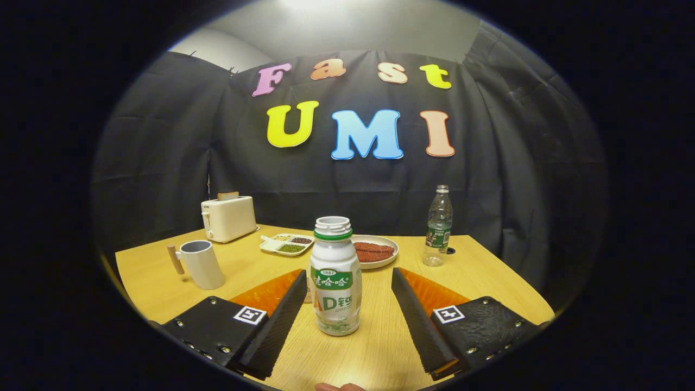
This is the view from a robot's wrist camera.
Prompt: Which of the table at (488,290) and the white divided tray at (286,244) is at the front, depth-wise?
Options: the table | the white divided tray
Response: the table

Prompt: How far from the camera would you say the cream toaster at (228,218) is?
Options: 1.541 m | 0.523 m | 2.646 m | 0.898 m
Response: 0.523 m

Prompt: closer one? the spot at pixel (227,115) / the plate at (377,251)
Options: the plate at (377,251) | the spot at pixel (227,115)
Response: the plate at (377,251)

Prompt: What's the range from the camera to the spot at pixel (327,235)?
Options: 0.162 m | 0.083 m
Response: 0.162 m

